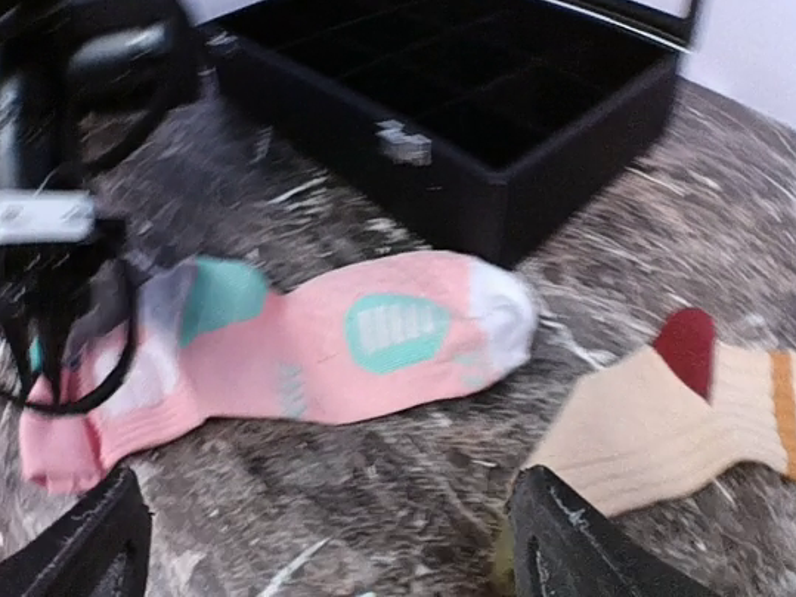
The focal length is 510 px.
Is the gripper located right or left of the black box near x=482, y=105 in the camera view?
Answer: Left
To bring the black box near x=482, y=105 over to the pink sock near x=390, y=334, does the robot need to move it down or up in the image?
Answer: Down
would the gripper's fingertips end up beyond the pink sock near x=390, y=334 after going 5 centimetres forward?
Answer: No
